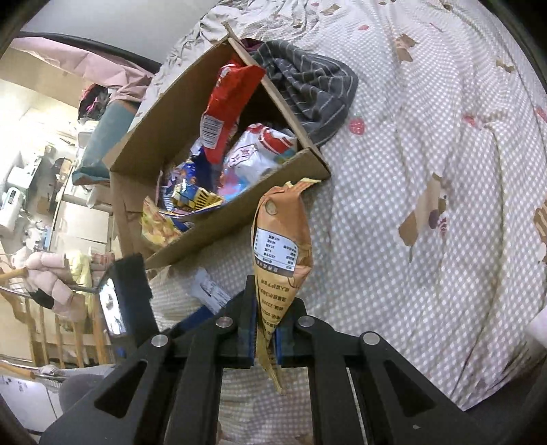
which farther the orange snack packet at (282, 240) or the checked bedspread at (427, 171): the checked bedspread
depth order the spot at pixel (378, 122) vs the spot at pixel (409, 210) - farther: the spot at pixel (378, 122)
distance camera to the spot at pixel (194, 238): 9.3in
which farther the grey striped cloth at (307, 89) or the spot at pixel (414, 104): the grey striped cloth at (307, 89)
